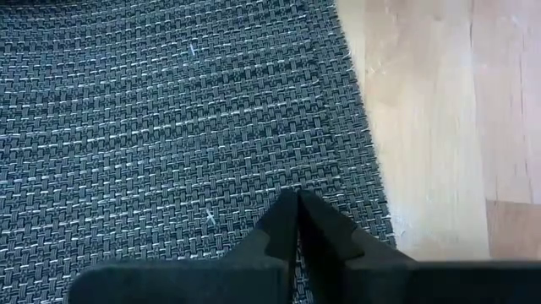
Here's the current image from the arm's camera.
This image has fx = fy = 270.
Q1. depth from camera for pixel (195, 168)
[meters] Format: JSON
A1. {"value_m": 0.11}

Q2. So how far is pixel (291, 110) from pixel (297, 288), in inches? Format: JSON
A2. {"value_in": 3}

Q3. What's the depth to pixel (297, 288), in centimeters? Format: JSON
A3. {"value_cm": 9}

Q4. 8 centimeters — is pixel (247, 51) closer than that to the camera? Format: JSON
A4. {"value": false}

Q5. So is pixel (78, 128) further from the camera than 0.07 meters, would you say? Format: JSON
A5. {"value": true}

